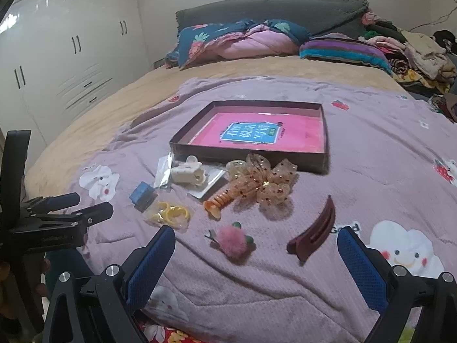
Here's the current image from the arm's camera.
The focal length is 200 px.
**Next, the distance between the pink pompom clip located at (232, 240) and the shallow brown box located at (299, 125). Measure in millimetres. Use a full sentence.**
distance from the pink pompom clip located at (232, 240) to the shallow brown box located at (299, 125) is roughly 333 millimetres

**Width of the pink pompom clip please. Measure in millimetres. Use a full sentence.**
The estimated width of the pink pompom clip is 43 millimetres.

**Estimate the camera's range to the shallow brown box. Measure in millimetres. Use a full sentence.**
Measured from the camera, the shallow brown box is 463 millimetres away.

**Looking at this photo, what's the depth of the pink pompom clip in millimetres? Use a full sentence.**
The depth of the pink pompom clip is 225 millimetres.

